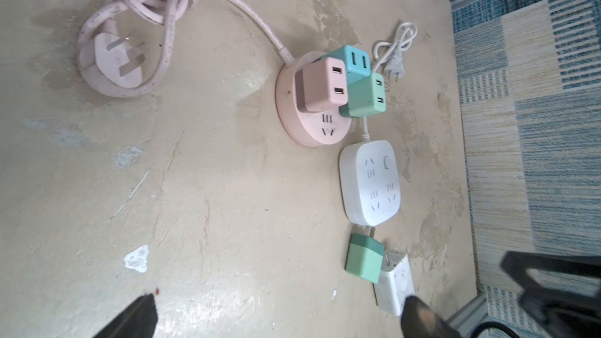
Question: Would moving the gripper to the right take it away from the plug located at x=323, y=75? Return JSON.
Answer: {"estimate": false}

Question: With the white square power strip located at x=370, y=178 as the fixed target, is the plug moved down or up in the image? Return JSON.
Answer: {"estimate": "down"}

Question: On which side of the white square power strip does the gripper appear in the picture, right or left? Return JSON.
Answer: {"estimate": "left"}

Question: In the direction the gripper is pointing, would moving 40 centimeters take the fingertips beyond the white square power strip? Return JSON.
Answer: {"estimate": true}

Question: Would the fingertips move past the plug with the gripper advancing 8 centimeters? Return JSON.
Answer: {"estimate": false}

